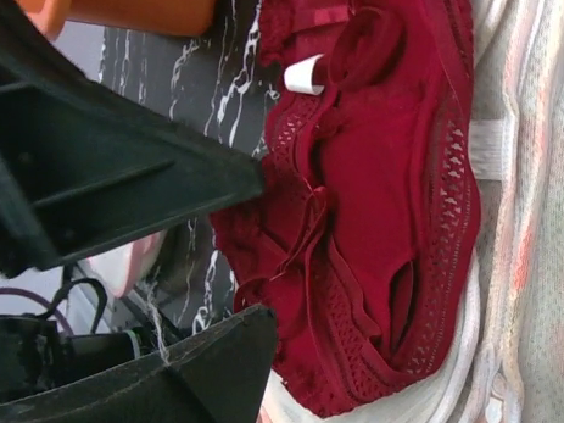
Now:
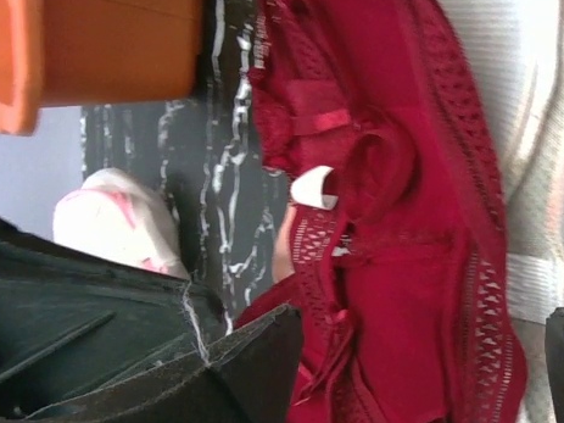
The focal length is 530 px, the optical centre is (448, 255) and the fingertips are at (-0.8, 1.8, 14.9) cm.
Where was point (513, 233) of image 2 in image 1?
[477, 97]
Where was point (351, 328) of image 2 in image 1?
[326, 205]
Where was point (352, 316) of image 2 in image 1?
[328, 193]
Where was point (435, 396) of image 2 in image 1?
[403, 242]
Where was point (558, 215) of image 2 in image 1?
[514, 74]
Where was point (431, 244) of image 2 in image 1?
[405, 96]
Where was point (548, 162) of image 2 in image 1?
[509, 29]
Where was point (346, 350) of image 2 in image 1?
[321, 225]
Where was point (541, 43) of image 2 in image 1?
out of view
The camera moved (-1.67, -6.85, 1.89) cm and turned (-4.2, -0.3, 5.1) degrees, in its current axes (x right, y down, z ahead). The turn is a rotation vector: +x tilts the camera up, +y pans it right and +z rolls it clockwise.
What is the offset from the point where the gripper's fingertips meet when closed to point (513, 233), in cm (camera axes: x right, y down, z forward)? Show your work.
Same point in image 1: (477, 97)
Lens distortion: small
Without the rotation = (477, 97) rotated by (4.2, 0.3, -5.1) degrees = (464, 52)
Parallax in y = 52 - 233 = -181 px
Pixels from centre = 52 - 255 = -203 px
Depth = (focal length * move down - pixels from centre * move ahead) / parallax = (530 * (-6.85) - (-203) * 1.89) / (-181) = (-3630.5 - (-383.67)) / (-181) = -3246.83 / (-181) = 17.9 cm
Right of the camera = (x - centre x) * depth / focal length = (513 - 448) * 17.9 / 530 = 2.2 cm
Down from the camera = (y - centre y) * depth / focal length = (233 - 255) * 17.9 / 530 = -0.7 cm
Offset = (right, down, depth) - fingertips = (2.2, -0.7, 17.9) - (-0.8, 1.8, 14.9) = (3.0, -2.5, 3.0) cm
If I closed now, would that point be between the fingertips? no
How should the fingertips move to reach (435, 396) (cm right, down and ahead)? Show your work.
Same point in image 1: (403, 242)
Lens distortion: small
Without the rotation = (403, 242) rotated by (4.2, 0.3, -5.1) degrees = (403, 207)
Parallax in y = 207 - 396 = -189 px
Pixels from centre = 207 - 255 = -48 px
Depth = (focal length * move down - pixels from centre * move ahead) / parallax = (530 * (-6.85) - (-48) * 1.89) / (-189) = (-3630.5 - (-90.72)) / (-189) = -3539.78 / (-189) = 18.7 cm
Right of the camera = (x - centre x) * depth / focal length = (435 - 448) * 18.7 / 530 = -0.5 cm
Down from the camera = (y - centre y) * depth / focal length = (396 - 255) * 18.7 / 530 = 5.0 cm
Offset = (right, down, depth) - fingertips = (-0.5, 5.0, 18.7) - (-0.8, 1.8, 14.9) = (0.3, 3.2, 3.8) cm
If I closed now, would that point be between the fingertips? no
